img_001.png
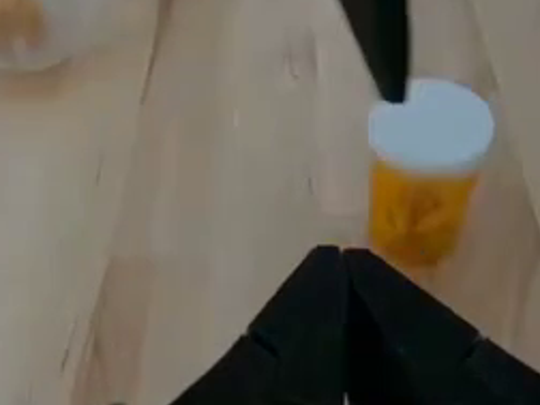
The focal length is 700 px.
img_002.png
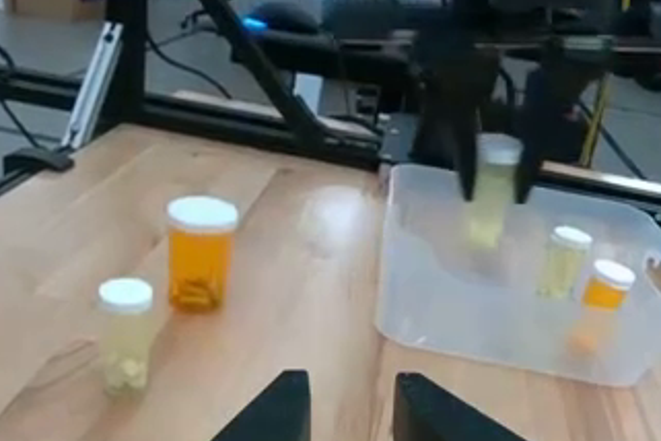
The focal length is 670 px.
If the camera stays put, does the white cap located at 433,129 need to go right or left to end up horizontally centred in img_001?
left
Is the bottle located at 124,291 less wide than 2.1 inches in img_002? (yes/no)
Yes.
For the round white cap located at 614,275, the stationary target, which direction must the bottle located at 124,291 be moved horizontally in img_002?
right
